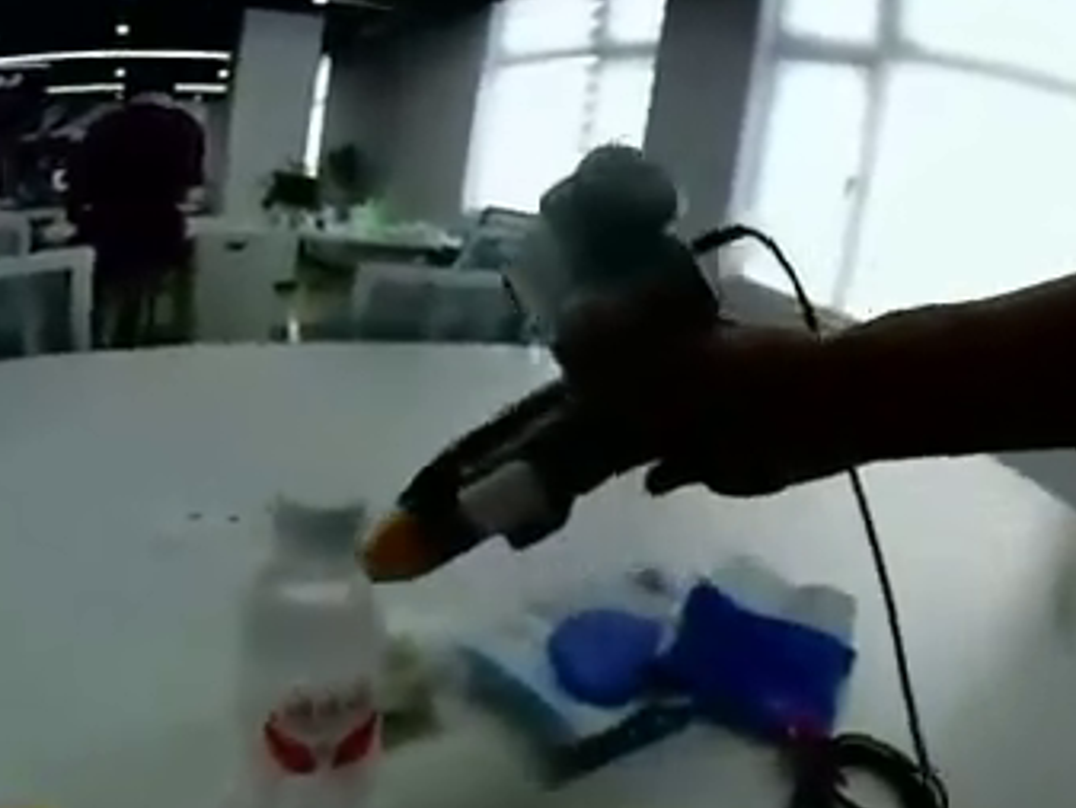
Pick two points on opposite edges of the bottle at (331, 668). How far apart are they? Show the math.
Actual span ≈ 5.2 cm
Endpoints: (244, 665), (379, 670)
Span in pixels = sqrt((379 - 244)^2 + (670 - 665)^2) = 135 px
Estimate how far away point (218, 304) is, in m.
2.930
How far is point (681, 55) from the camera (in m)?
2.554
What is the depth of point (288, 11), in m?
4.130
